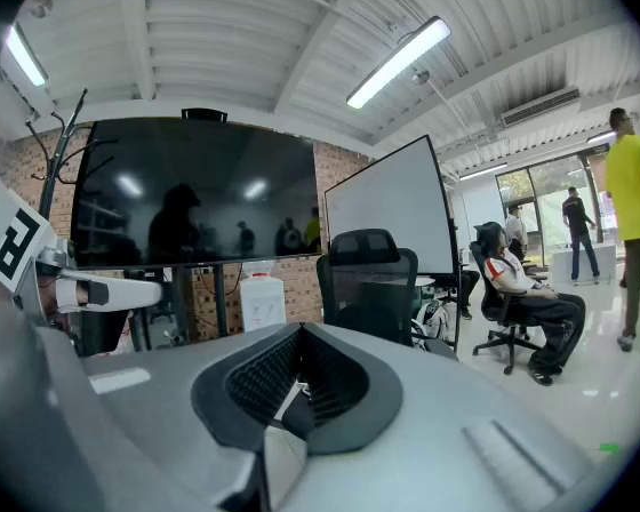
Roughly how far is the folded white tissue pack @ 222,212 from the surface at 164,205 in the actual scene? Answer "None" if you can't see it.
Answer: None
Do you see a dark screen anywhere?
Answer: yep
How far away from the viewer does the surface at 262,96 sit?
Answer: 1.37 meters
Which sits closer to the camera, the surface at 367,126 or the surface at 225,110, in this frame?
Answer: the surface at 225,110
